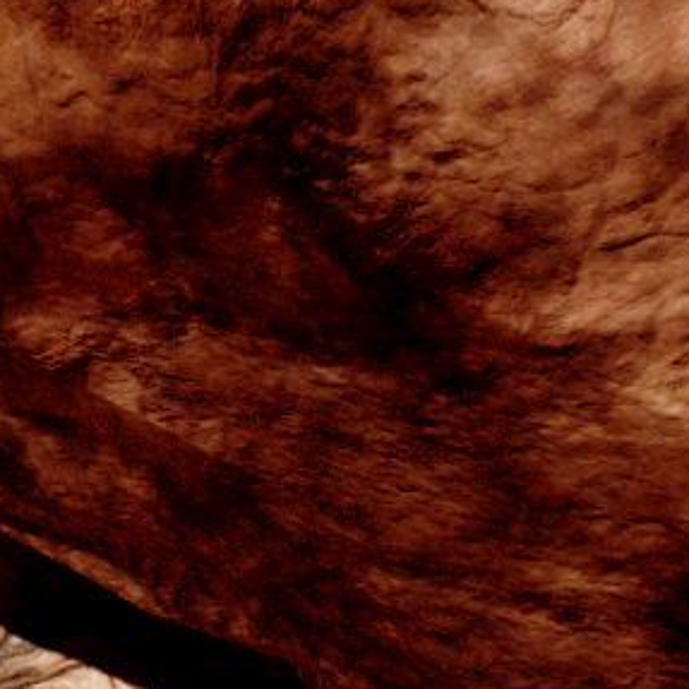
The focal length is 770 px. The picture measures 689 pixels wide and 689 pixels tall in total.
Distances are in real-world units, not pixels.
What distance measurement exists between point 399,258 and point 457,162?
9.7 inches

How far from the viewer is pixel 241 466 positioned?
2.49 m

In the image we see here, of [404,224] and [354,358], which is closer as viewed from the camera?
[404,224]

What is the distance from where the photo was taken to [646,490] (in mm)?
2020

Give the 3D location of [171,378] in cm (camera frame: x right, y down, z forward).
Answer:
(-51, 10, 224)

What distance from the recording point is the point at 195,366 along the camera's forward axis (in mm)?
2189

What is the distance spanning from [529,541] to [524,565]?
14 cm

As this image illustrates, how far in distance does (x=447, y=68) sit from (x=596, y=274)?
1.76 ft

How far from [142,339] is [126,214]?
503mm

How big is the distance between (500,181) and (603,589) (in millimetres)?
1514

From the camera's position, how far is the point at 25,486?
129 inches

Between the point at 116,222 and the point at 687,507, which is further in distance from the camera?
the point at 687,507

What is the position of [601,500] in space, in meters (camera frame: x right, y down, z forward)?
(0.69, 0.43, 2.09)

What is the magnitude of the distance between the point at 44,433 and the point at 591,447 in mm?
1983

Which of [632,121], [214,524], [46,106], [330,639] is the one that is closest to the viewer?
[632,121]

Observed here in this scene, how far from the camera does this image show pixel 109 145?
1563mm

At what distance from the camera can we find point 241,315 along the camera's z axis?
2.01 meters

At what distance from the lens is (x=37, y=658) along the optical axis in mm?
11665

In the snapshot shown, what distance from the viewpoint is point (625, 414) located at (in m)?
1.84

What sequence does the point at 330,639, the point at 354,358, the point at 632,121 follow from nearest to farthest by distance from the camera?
the point at 632,121
the point at 354,358
the point at 330,639

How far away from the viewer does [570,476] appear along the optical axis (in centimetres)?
205

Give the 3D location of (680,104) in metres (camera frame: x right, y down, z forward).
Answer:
(0.59, -0.42, 1.39)

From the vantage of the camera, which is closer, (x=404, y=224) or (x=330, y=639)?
(x=404, y=224)
